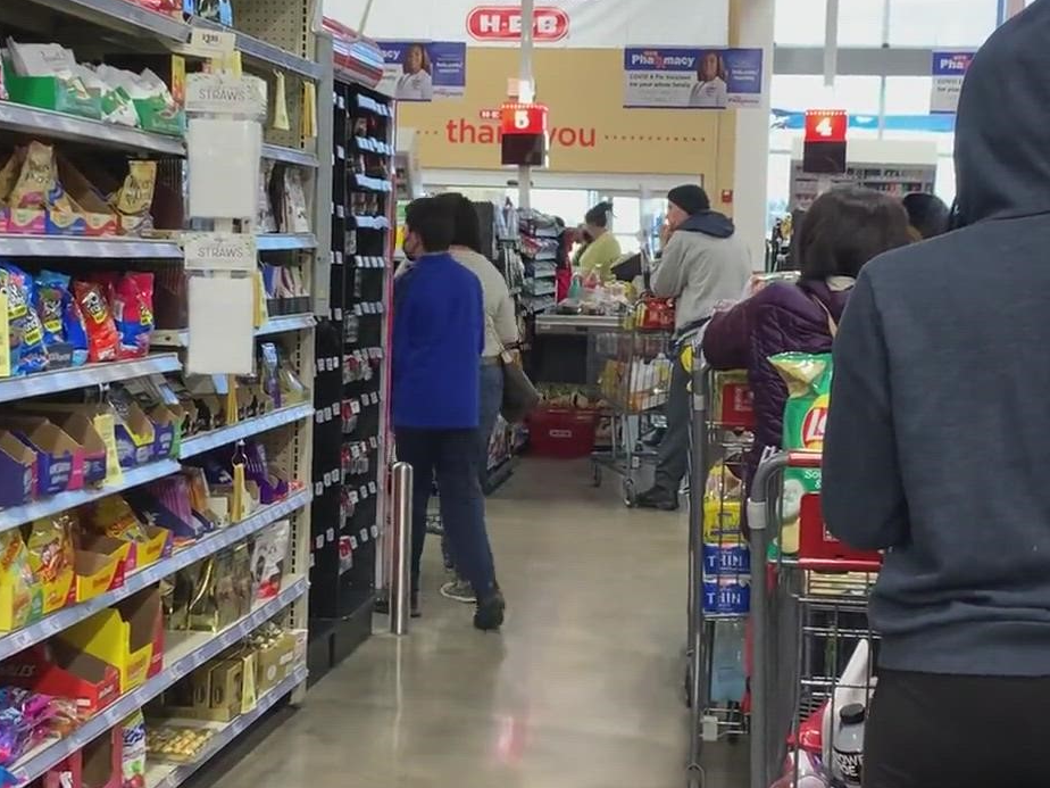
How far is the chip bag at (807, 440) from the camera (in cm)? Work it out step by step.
Edge pixels: (798, 353), (798, 553)
Physical size: about 38.4 cm
Apparent size = 553 - 353 = 200 px
Focal length: about 1560 px
Distance = focal length * physical size / apparent size = 1560 * 38.4 / 200 = 299.5 cm
